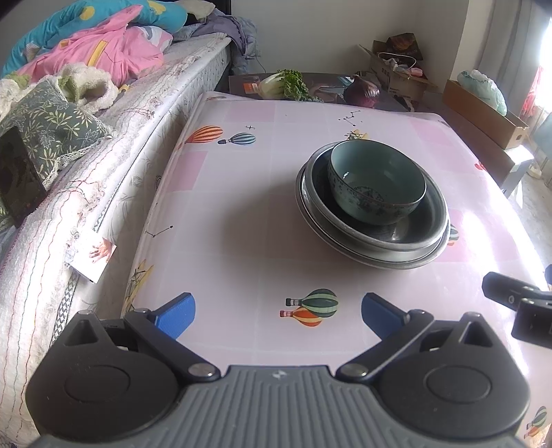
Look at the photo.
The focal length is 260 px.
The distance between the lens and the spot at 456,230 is 0.31 m.
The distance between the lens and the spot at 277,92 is 0.59 m.
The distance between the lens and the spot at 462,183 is 0.38 m.
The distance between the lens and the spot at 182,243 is 0.29 m.
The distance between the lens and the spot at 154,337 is 0.07 m.
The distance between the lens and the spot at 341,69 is 1.65 m.
